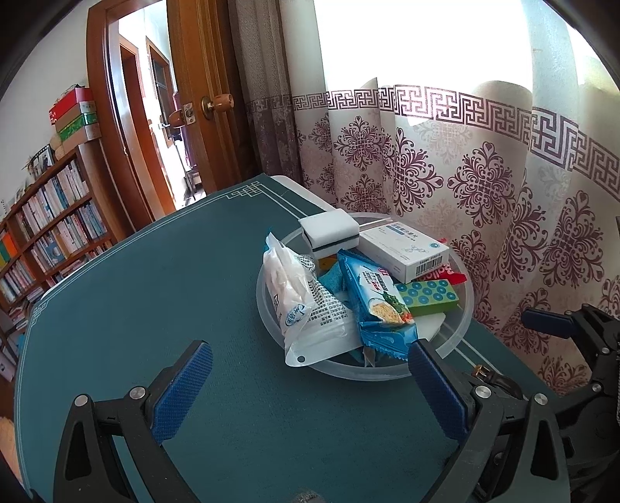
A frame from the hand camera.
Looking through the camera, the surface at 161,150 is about 1.900 m away.
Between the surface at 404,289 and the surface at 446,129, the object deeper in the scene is the surface at 446,129.
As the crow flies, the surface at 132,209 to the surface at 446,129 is 1.484 m.
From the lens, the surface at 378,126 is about 0.487 m away.
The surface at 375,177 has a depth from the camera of 0.584 m.
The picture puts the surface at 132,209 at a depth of 1.064 m.
